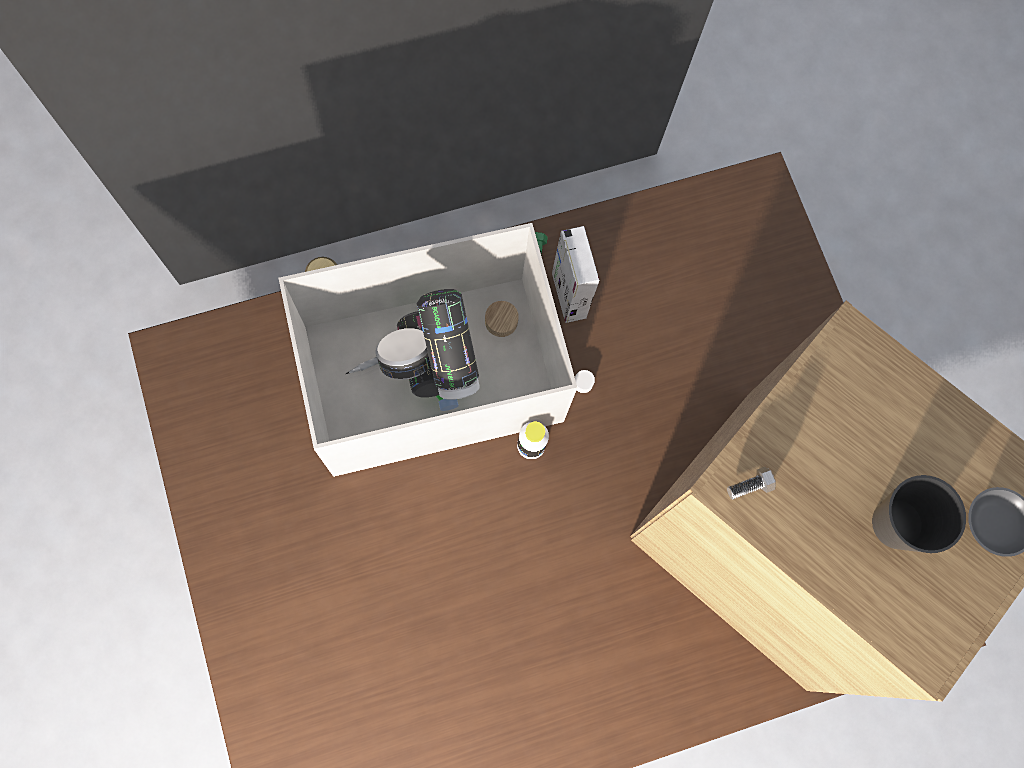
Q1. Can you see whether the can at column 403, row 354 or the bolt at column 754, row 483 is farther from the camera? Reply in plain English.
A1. The can is more distant.

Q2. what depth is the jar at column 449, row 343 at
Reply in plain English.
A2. The depth is 1.49 metres.

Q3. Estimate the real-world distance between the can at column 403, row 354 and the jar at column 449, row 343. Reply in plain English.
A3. Roughly 0.08 metres in a straight line.

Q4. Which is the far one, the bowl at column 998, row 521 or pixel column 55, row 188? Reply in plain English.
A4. It's pixel column 55, row 188.

